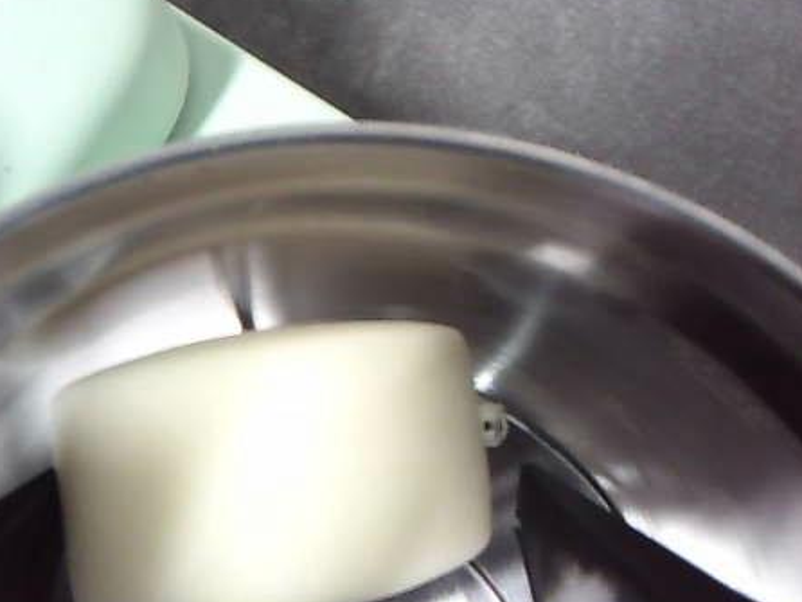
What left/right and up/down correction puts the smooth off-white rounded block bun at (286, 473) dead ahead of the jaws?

Relative to where the gripper currently aims, the smooth off-white rounded block bun at (286, 473) lies 0.2 centimetres left and 1.8 centimetres up.

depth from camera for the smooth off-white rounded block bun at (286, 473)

The z-distance from the camera to the smooth off-white rounded block bun at (286, 473) is 9.7 centimetres.

